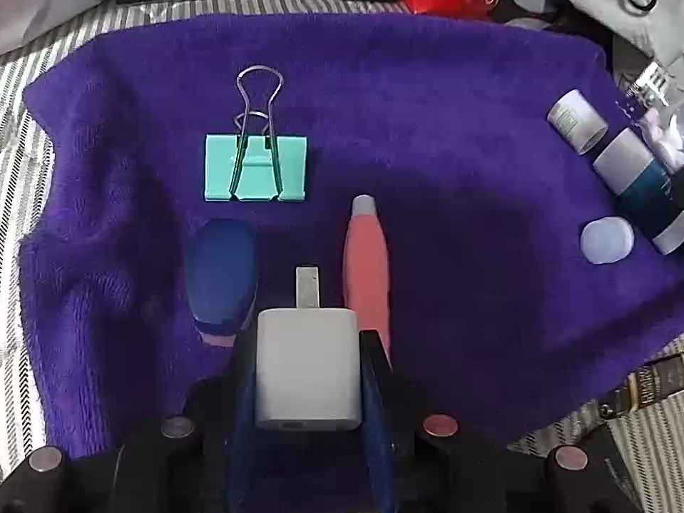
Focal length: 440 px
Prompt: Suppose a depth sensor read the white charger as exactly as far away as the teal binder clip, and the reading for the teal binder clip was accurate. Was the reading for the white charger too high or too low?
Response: Too high

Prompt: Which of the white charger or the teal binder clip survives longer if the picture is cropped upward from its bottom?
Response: The teal binder clip

